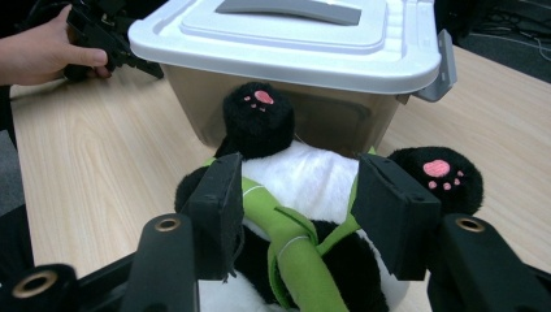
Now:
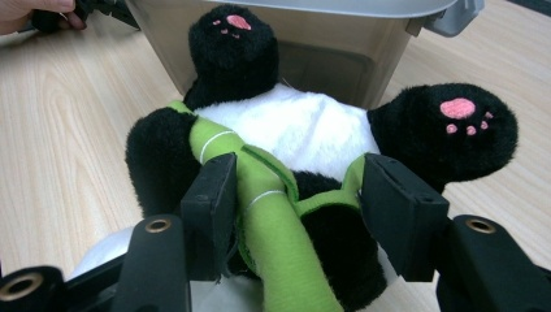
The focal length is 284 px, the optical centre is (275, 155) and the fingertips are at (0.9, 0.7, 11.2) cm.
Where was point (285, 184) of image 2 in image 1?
[308, 233]
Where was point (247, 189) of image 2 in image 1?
[280, 234]
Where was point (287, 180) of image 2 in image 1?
[309, 230]
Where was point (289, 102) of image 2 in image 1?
[304, 159]
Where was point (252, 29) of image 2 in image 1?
[275, 103]
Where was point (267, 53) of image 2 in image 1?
[286, 122]
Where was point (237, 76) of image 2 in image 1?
[263, 139]
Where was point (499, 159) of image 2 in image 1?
[470, 208]
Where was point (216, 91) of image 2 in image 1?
[245, 150]
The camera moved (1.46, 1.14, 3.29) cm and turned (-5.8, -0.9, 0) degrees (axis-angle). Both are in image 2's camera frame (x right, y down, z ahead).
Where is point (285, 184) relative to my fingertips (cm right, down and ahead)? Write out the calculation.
Same point in image 1: (308, 233)
Lens distortion: small
Corrected for the turn = (308, 233) rotated by (5.8, 0.9, 0) degrees = (312, 203)
Parallax in x = 312 - 285 = 27 px
Pixels from centre = 312 - 275 = 37 px
Depth = (focal length * move right - pixels from centre * move ahead) / parallax = (284 * 1.46 - 37 * 3.29) / 27 = (414.64 - 121.73) / 27 = 292.91 / 27 = 10.8 cm
Right of the camera = (x - centre x) * depth / focal length = (285 - 275) * 10.8 / 284 = 0.4 cm
Down from the camera = (y - centre y) * depth / focal length = (184 - 155) * 10.8 / 284 = 1.1 cm
Offset = (right, down, depth) - fingertips = (0.4, 1.1, 10.8) - (0.9, 0.7, 11.2) = (-0.5, 0.4, -0.4) cm
Is that point where the fingertips would close? yes
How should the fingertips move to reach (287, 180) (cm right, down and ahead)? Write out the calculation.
Same point in image 1: (309, 230)
Lens distortion: small
Corrected for the turn = (309, 230) rotated by (5.8, 0.9, 0) degrees = (313, 200)
Parallax in x = 313 - 287 = 26 px
Pixels from centre = 313 - 275 = 38 px
Depth = (focal length * move right - pixels from centre * move ahead) / parallax = (284 * 1.46 - 38 * 3.29) / 26 = (414.64 - 125.02) / 26 = 289.62 / 26 = 11.1 cm
Right of the camera = (x - centre x) * depth / focal length = (287 - 275) * 11.1 / 284 = 0.5 cm
Down from the camera = (y - centre y) * depth / focal length = (180 - 155) * 11.1 / 284 = 1.0 cm
Offset = (right, down, depth) - fingertips = (0.5, 1.0, 11.1) - (0.9, 0.7, 11.2) = (-0.4, 0.3, -0.1) cm
Is that point where the fingertips would close? yes
